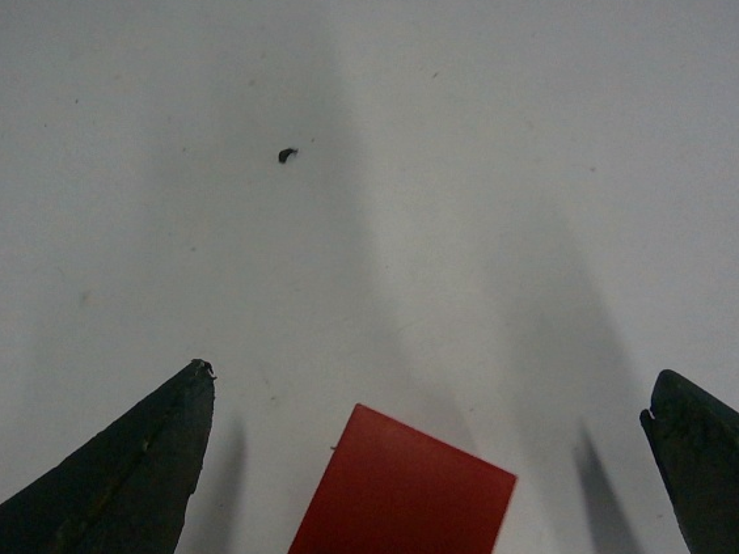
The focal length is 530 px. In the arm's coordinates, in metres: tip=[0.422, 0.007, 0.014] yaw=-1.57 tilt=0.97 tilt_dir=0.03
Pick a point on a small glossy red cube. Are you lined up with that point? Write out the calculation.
Small glossy red cube: at (401, 495)
Where the gripper would land, going straight down: (426, 415)
Gap right in the image ≈ -0.006 m
Gap up in the image ≈ -0.020 m
Image right, in the arm's axes = (cos(yaw), sin(yaw)) = (cos(-1.57), sin(-1.57)) = (0.001, -1.000)
Image up, in the arm's axes = (-sin(yaw), cos(yaw)) = (1.000, 0.001)
Move = gap right × image right + gap up × image up = -0.006 × (0.001, -1.000) + (-0.020) × (1.000, 0.001) = (-0.020, 0.006) m
Target = tip + move = (0.422, 0.007) + (-0.020, 0.006) = (0.402, 0.013) m
Length of the move = √((-0.020)² + 0.006²) = 0.021 m
Lined up (within 0.02 m)? 0.021 ≥ 0.02, so no
